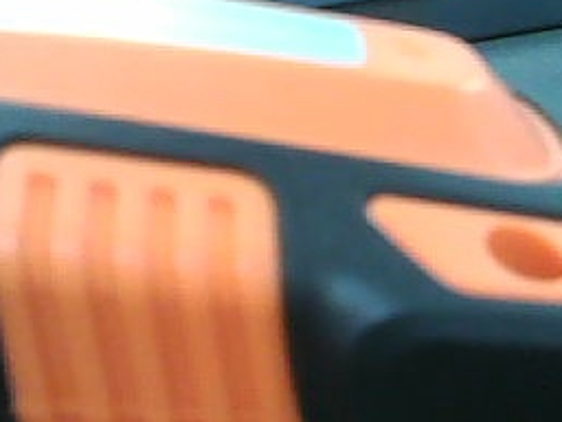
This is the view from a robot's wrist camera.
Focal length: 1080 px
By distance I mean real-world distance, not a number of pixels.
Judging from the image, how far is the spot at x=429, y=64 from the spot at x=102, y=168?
3.2 centimeters
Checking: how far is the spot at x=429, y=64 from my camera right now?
9.7 centimeters
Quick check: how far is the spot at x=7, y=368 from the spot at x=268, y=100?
3.1 centimeters
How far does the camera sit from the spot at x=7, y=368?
7.3 centimeters
